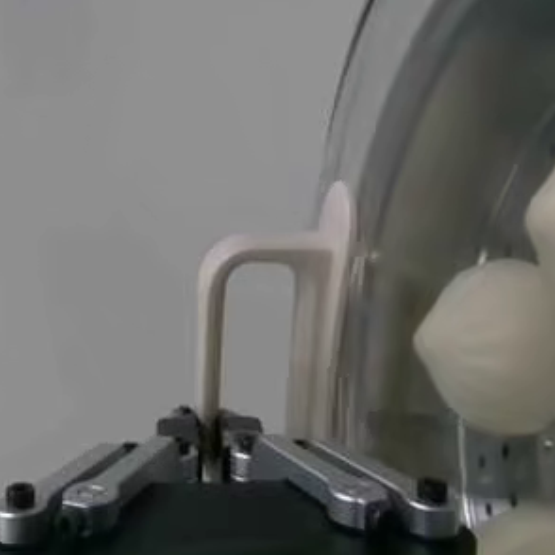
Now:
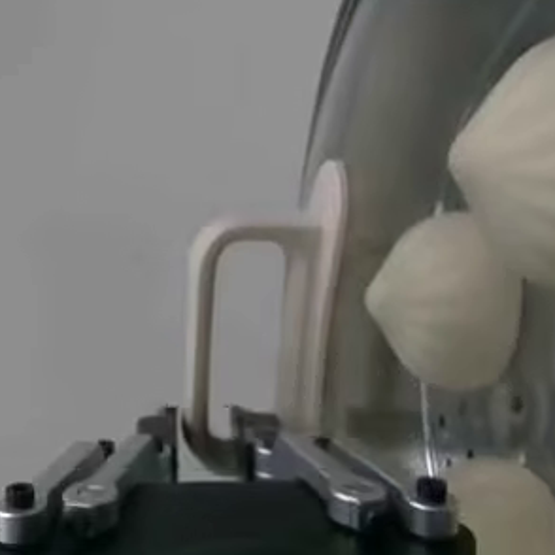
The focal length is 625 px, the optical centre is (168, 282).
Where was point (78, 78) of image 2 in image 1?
[123, 102]
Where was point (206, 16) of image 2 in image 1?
[253, 48]
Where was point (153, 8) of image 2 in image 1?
[202, 38]
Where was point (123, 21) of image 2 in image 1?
[172, 49]
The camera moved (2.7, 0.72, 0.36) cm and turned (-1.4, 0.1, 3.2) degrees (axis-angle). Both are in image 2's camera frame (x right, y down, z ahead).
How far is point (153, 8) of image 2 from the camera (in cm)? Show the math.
In image 1: (202, 38)
Lens distortion: small
Corrected for the turn = (202, 38) rotated by (1.4, -0.1, -3.2) degrees = (187, 19)
Disparity in x = 187 - 153 = 34 px
Pixels from centre = 187 - 168 = 19 px
Depth = (focal length · move right - pixels from centre · move ahead) / disparity = (625 · 2.7 - 19 · 0.36) / 34 = (1687.5 - 6.84) / 34 = 1680.66 / 34 = 49.4 cm
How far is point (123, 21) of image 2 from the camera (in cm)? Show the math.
In image 1: (172, 49)
Lens distortion: small
Corrected for the turn = (172, 49) rotated by (1.4, -0.1, -3.2) degrees = (157, 32)
Disparity in x = 157 - 123 = 34 px
Pixels from centre = 157 - 168 = -11 px
Depth = (focal length · move right - pixels from centre · move ahead) / disparity = (625 · 2.7 - (-11) · 0.36) / 34 = (1687.5 - (-3.96)) / 34 = 1691.46 / 34 = 49.7 cm
